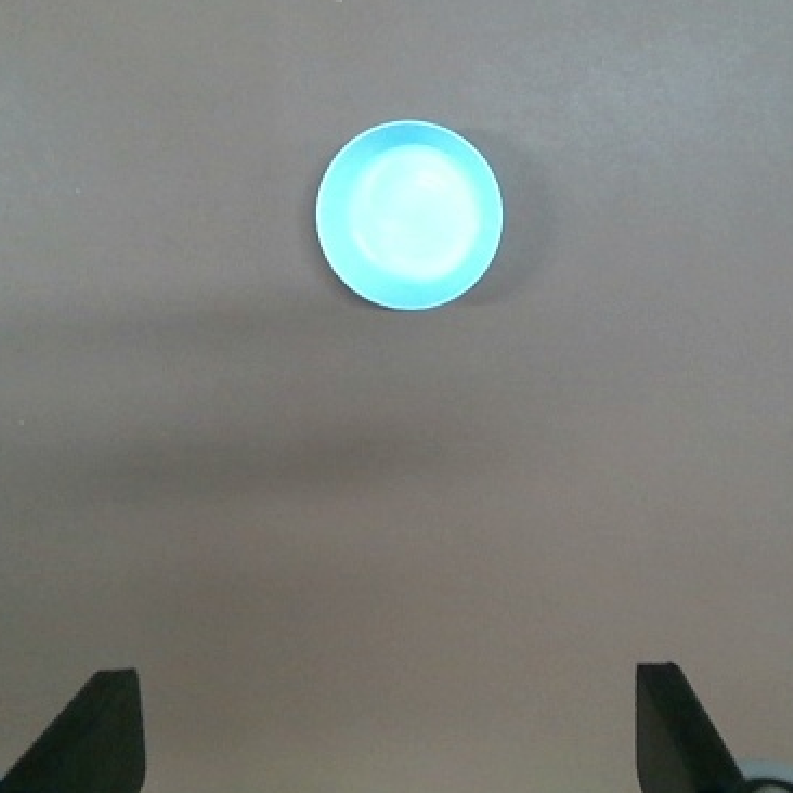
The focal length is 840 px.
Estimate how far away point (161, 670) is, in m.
0.67
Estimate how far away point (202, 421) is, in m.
0.62
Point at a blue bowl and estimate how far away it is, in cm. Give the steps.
Location: (408, 215)
Endpoints: (315, 215), (503, 215)
Size in pixels = 503 - 315 = 188 px
True size ~ 12.5 cm
Distance = focal length * true size / size in pixels = 840 * 12.5 / 188 = 55.9 cm
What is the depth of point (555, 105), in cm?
55.6
